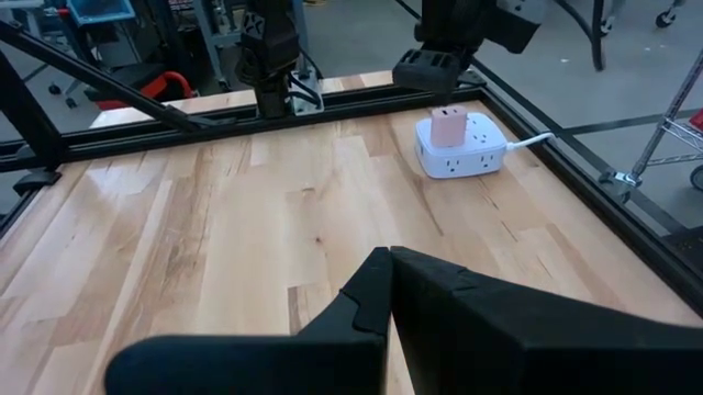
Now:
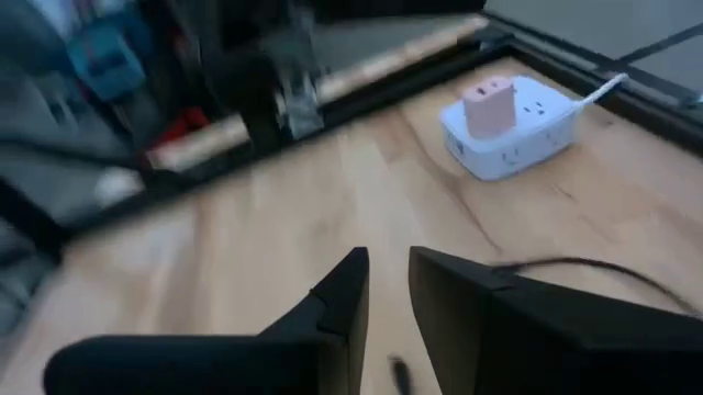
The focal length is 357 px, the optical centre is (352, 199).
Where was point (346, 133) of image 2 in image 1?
[340, 124]
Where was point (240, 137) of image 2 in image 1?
[245, 106]
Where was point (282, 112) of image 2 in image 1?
[289, 93]
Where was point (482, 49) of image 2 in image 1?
[459, 88]
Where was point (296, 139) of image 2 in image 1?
[296, 118]
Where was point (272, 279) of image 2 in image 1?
[264, 222]
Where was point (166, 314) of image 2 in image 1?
[167, 233]
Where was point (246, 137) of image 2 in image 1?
[252, 107]
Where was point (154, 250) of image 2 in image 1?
[155, 182]
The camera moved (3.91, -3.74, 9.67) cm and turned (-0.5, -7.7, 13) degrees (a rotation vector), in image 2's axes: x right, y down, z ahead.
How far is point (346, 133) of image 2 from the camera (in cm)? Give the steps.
Match in image 1: (340, 124)
Lens distortion: small
Without the rotation = (340, 124) rotated by (0.5, 7.7, -13) degrees = (371, 120)
Shift in x = 371 - 346 = 25 px
Pixels from centre = 371 - 352 = 19 px
Depth = (focal length · move right - pixels from centre · move ahead) / shift = (357 · 3.91 - 19 · 9.67) / 25 = (1395.87 - 183.73) / 25 = 1212.14 / 25 = 48.5 cm
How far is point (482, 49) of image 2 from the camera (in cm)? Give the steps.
Match in image 1: (459, 88)
Lens distortion: small
Without the rotation = (459, 88) rotated by (0.5, 7.7, -13) degrees = (484, 51)
Shift in x = 484 - 482 = 2 px, too small to triangulate
Estimated depth ≈ 51.1 cm
